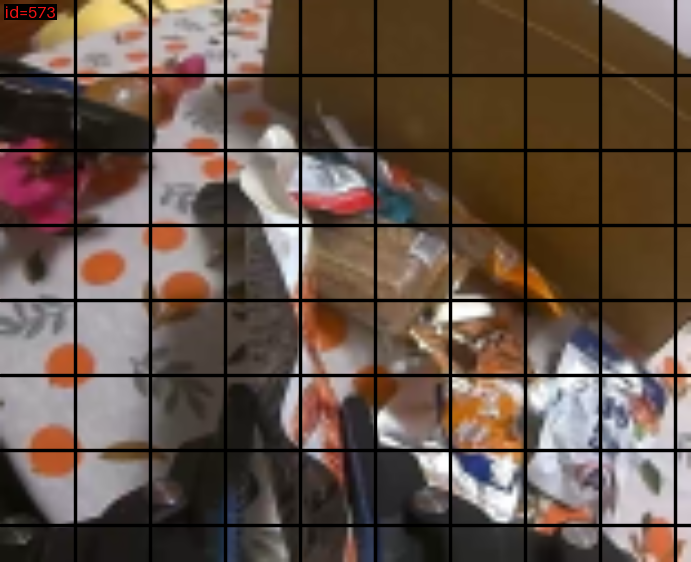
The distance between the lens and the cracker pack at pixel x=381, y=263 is 0.202 meters.
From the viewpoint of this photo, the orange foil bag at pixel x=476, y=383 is 0.183 meters away.
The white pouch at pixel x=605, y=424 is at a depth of 0.186 meters.
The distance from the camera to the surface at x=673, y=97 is 0.339 meters.
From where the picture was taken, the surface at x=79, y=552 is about 0.063 meters away.
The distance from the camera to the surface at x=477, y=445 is 0.177 meters.
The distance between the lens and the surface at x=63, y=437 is 0.153 meters.
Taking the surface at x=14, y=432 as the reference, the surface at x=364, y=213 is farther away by 0.077 meters.
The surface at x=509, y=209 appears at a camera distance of 0.259 meters.
